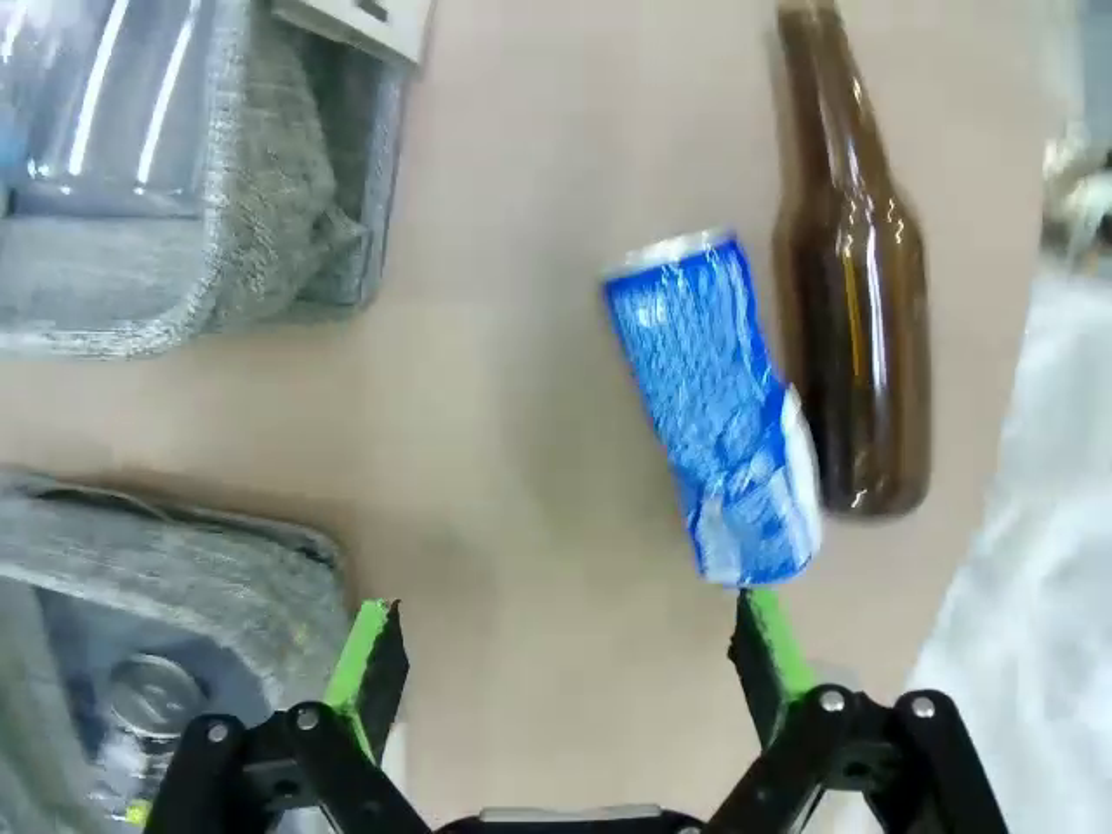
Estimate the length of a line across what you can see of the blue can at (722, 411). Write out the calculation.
Actual size ≈ 5.1 cm
Opposite edges: (655, 435), (790, 388)
Size in the image = √((790 - 655)² + (435 - 388)²) = 143 px
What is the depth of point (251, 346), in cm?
23.3
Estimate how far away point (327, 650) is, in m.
0.22
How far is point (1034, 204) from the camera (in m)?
0.23
